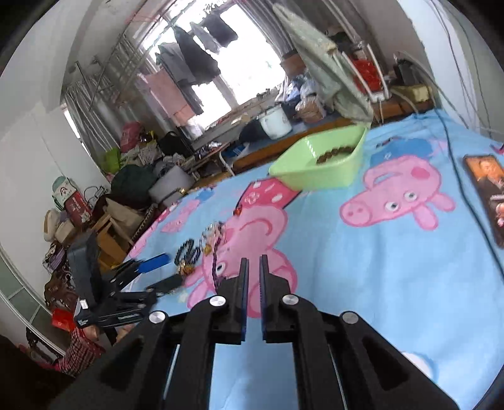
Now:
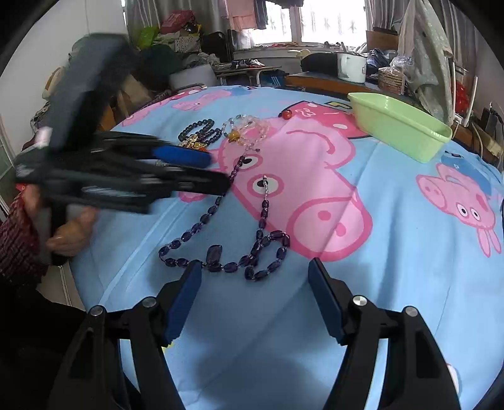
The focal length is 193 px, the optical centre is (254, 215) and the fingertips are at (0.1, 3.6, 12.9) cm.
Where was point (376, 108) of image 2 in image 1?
[289, 173]
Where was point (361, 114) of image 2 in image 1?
[285, 181]
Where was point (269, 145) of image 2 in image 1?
[230, 248]
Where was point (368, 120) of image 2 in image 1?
[291, 183]
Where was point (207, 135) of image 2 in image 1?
[192, 255]
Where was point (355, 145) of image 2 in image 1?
[287, 212]
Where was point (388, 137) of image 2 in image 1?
[313, 185]
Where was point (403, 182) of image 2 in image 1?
[327, 223]
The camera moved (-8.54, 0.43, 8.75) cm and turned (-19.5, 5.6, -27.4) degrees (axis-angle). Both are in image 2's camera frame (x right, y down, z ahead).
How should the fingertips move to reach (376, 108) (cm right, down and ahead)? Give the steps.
Match in image 1: (289, 173)
Lens distortion: too large to triangulate
Estimated depth ~ 19.0 cm
Right of the camera ~ 16.4 cm
Down from the camera ~ -14.3 cm
Offset = (right, down, depth) - fingertips = (16.4, -14.3, 19.0) - (0.1, 3.6, 12.9) = (16.3, -17.9, 6.1) cm
Is that point where the fingertips would close? no
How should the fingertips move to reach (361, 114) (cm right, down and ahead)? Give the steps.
Match in image 1: (285, 181)
Lens distortion: too large to triangulate
Estimated depth ~ 22.5 cm
Right of the camera ~ 15.9 cm
Down from the camera ~ -14.9 cm
Offset = (right, down, depth) - fingertips = (15.9, -14.9, 22.5) - (0.1, 3.6, 12.9) = (15.8, -18.5, 9.6) cm
Is that point where the fingertips would close? no
